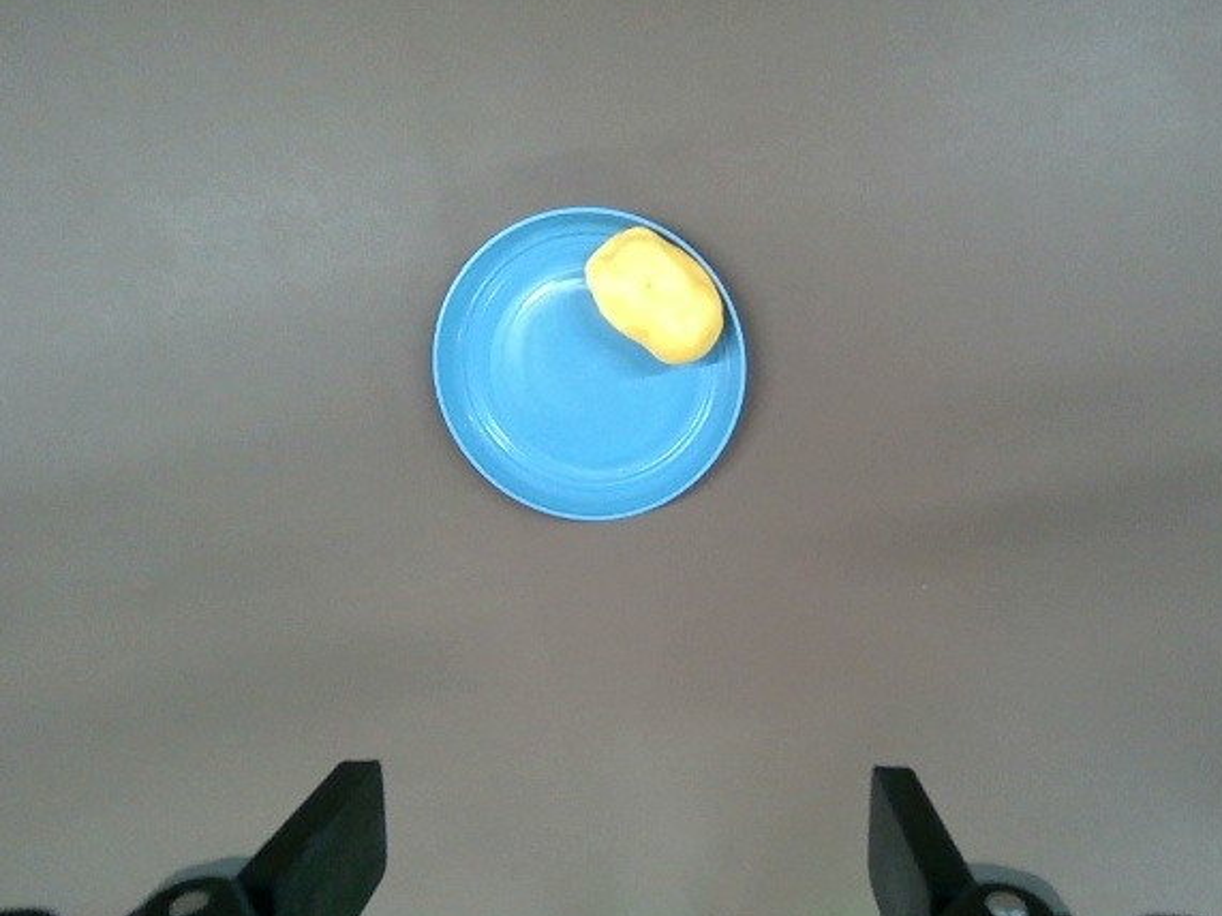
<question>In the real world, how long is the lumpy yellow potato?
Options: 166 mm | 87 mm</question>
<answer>87 mm</answer>
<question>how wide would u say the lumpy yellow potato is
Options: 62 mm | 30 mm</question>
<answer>62 mm</answer>
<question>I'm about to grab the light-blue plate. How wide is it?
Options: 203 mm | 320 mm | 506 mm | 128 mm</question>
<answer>203 mm</answer>
